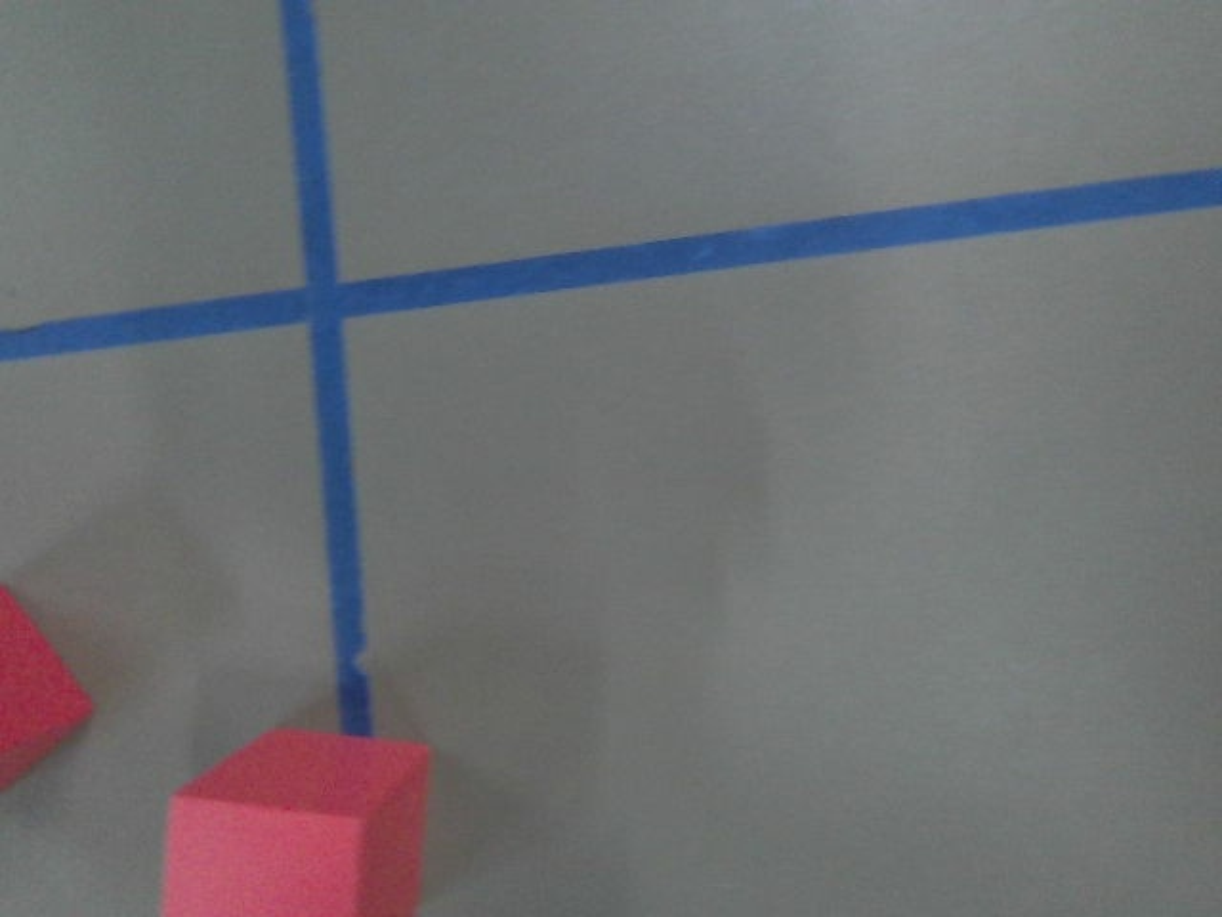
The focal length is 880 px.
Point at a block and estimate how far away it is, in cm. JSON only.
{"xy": [302, 826], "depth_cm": 20.1}
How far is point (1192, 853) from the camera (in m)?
0.238
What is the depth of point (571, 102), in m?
0.247
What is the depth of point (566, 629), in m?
0.252
